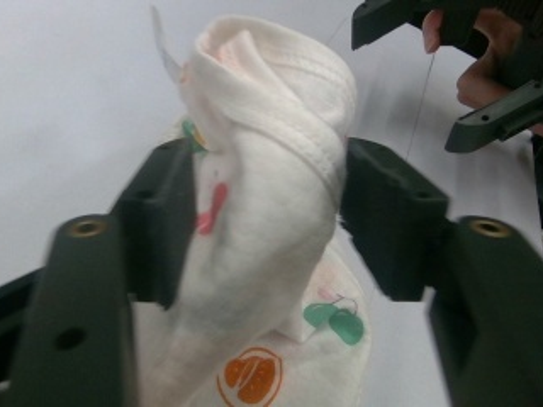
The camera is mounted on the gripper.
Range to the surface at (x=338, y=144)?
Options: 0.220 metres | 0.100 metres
0.100 metres
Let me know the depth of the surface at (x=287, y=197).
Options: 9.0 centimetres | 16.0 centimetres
9.0 centimetres
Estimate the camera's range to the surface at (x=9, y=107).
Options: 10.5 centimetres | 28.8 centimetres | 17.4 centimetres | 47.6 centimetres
17.4 centimetres
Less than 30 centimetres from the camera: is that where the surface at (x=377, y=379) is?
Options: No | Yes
Yes
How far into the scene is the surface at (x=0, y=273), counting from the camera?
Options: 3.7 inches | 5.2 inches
5.2 inches
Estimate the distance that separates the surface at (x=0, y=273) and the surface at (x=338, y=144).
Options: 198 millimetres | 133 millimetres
133 millimetres
